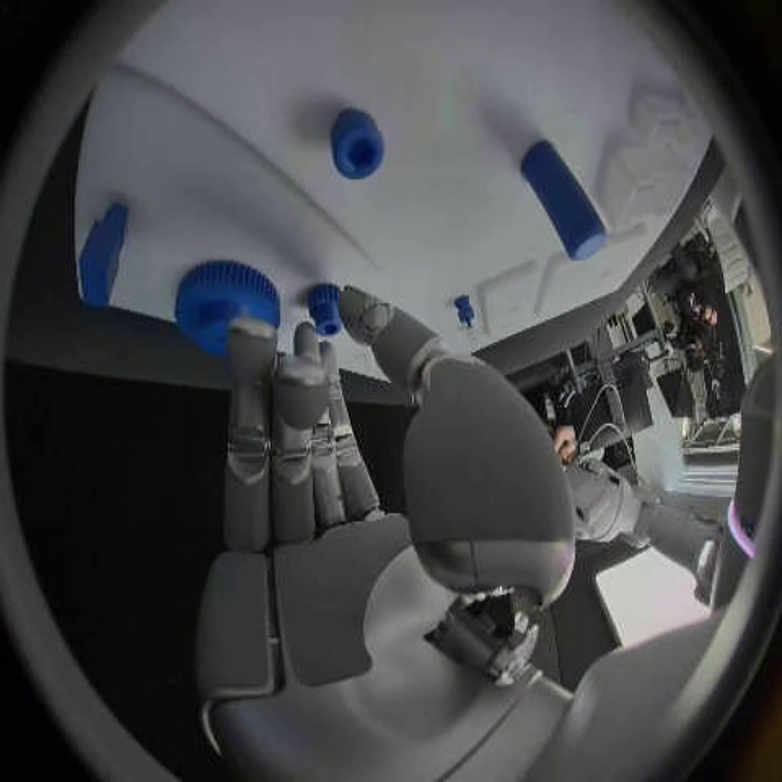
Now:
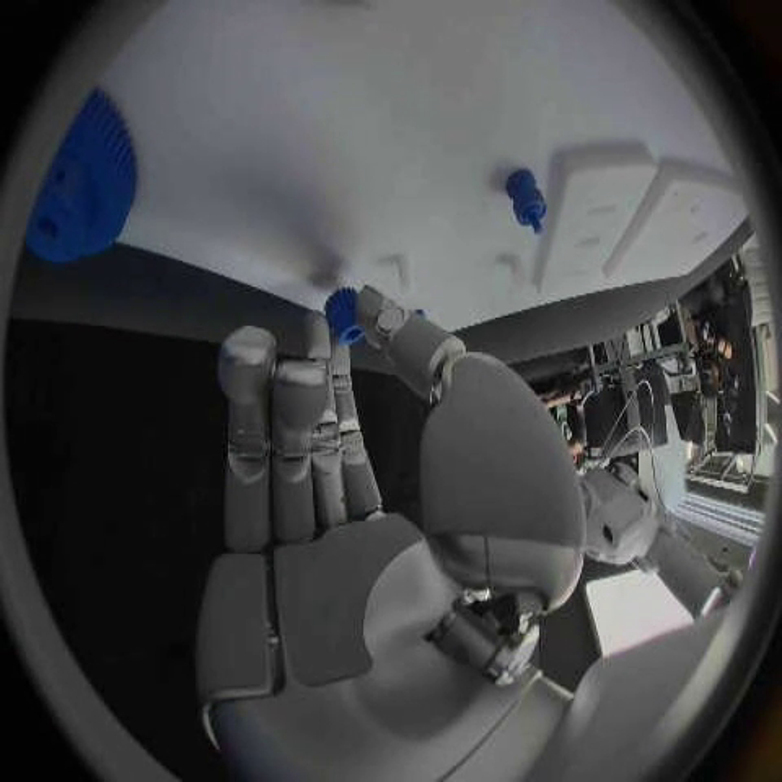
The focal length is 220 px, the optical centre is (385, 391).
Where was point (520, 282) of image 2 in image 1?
[476, 334]
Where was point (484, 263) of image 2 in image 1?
[450, 331]
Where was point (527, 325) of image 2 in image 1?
[494, 353]
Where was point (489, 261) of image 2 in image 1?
[453, 330]
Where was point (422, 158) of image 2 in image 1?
[412, 303]
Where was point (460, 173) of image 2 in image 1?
[430, 304]
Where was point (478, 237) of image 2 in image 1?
[443, 323]
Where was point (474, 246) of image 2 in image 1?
[442, 327]
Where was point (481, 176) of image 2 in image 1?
[441, 302]
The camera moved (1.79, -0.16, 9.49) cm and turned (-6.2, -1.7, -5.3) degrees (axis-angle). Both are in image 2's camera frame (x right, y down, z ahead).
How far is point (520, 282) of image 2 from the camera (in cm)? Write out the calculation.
Same point in image 1: (476, 334)
Lens distortion: too large to triangulate
Estimated depth ≈ 14.9 cm
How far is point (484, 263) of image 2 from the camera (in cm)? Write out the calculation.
Same point in image 1: (450, 331)
Lens distortion: too large to triangulate
Estimated depth ≈ 12.7 cm
